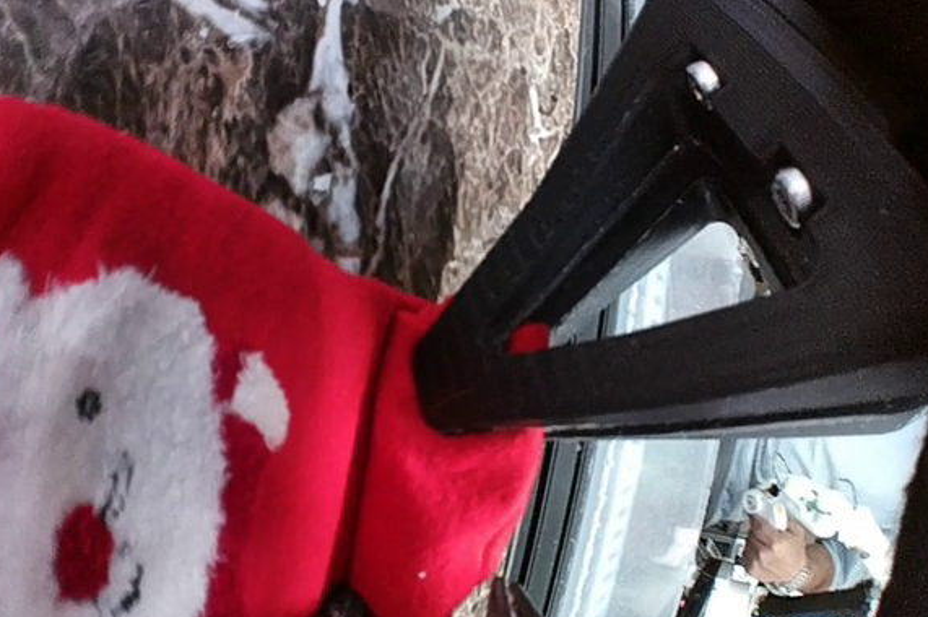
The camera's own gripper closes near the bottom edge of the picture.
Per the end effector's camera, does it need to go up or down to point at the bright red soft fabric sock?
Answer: up
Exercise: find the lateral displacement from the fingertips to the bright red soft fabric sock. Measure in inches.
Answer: 1.2 inches to the left
